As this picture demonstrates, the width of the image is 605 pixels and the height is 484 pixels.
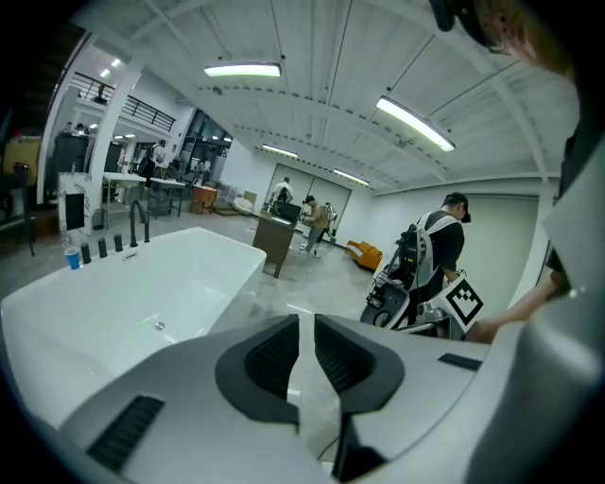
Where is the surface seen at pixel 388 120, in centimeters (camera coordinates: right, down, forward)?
(130.1, -192.5, 162.8)

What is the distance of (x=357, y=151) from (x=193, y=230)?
371.8cm

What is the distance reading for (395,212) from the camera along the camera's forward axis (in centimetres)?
384.3

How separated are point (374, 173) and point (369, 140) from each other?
1.530 m

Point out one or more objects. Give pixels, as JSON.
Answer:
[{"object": "standing person", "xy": [440, 250]}]

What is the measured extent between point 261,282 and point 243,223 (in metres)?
2.935

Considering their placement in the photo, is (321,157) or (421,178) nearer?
(421,178)

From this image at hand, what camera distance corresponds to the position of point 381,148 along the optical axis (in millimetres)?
2507

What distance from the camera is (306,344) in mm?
1061

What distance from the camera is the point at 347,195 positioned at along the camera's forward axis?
491.4cm

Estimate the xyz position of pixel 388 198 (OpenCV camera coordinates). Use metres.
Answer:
(2.884, -1.575, 4.420)

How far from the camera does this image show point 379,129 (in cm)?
187.9

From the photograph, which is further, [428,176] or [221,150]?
[221,150]

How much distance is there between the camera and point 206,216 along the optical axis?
335.8 centimetres

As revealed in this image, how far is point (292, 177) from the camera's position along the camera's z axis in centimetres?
486.4

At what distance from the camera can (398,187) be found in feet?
12.160

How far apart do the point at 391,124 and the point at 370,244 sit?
3699 millimetres

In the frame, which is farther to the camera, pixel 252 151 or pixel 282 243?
pixel 252 151
